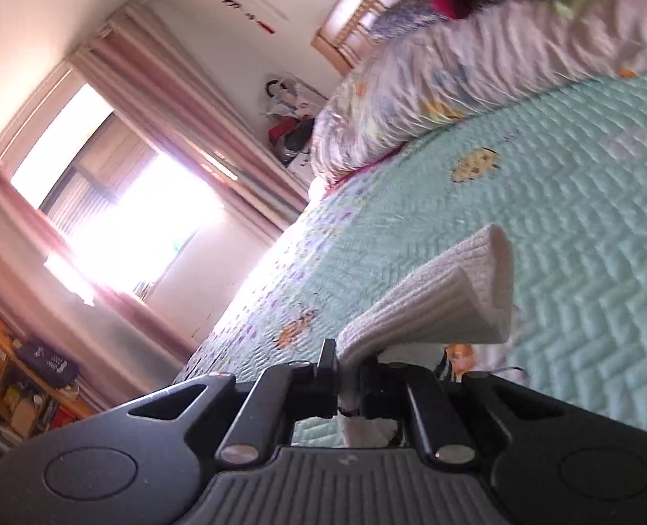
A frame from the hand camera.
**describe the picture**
A black gripper holds a piece of white fabric by a bed with a pale green quilted cover, with a bright curtained window and some shelves to the left in a tilted view.

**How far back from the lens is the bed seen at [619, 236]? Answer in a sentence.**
The bed seen at [619, 236] sits about 0.191m away.

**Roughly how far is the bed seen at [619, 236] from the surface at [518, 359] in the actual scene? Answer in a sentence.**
The distance is about 0.113m.

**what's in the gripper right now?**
a folded white knit cloth

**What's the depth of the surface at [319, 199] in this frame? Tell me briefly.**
Depth: 1.439m.

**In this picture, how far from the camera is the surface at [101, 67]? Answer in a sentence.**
That's 1.934m.

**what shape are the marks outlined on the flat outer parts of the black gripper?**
They are round, roughly oval from this angle.

